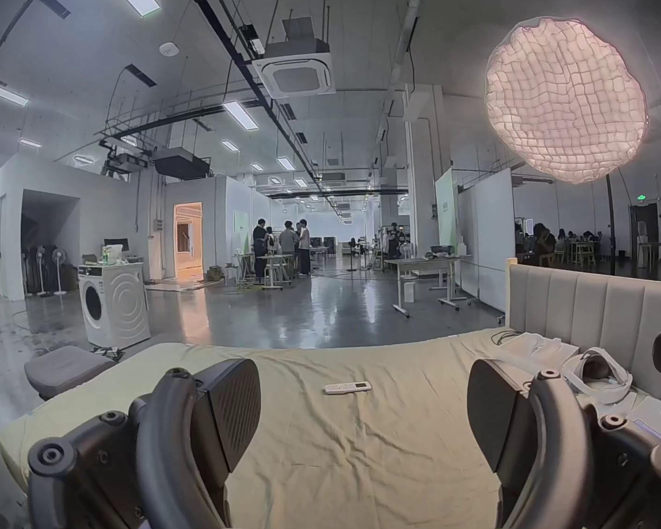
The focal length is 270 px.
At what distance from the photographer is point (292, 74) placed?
2937 millimetres

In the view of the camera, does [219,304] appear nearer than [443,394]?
No

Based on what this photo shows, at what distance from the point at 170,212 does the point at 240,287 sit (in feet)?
11.087

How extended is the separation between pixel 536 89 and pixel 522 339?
3.697 feet

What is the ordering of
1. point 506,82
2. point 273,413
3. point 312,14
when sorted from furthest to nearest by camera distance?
point 312,14, point 506,82, point 273,413

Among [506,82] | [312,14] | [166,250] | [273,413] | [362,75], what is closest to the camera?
[273,413]

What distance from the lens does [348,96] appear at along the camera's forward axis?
6161mm

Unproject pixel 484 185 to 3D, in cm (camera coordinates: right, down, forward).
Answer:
(207.8, -106.7, 309.4)

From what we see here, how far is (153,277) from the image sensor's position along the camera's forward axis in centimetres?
649.5

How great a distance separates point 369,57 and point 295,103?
253.5cm

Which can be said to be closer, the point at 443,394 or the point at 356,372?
the point at 443,394

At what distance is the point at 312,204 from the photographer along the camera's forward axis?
7.272 metres

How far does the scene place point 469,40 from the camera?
11.480ft

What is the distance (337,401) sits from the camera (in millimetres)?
799

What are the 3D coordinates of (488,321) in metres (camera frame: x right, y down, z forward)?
(1.805, 0.699, 2.691)

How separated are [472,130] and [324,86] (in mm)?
4657

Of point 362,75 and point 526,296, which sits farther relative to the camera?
point 362,75

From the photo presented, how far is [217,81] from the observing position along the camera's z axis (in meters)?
5.031

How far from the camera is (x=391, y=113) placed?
21.238 ft

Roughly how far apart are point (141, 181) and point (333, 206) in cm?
565.1

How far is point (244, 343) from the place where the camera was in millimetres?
2703

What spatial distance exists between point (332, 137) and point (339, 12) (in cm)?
416.1

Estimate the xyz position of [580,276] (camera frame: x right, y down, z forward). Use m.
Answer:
(0.927, 0.068, 0.702)
